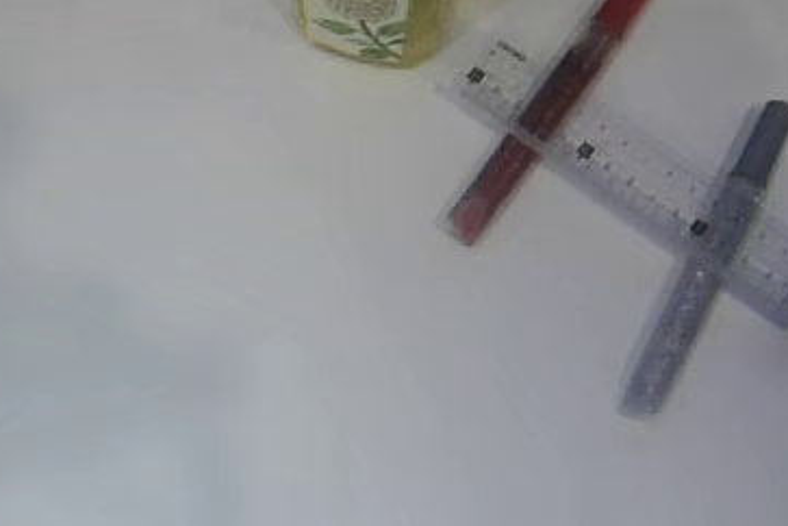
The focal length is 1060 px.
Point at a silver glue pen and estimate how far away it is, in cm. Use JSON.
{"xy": [702, 253], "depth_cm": 39.7}
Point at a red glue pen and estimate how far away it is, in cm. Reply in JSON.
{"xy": [556, 94], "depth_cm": 40.6}
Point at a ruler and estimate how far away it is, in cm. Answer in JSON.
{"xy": [643, 185], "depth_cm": 40.7}
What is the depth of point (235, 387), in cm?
40.5
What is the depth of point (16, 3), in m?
0.429
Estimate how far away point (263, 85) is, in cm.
42.0
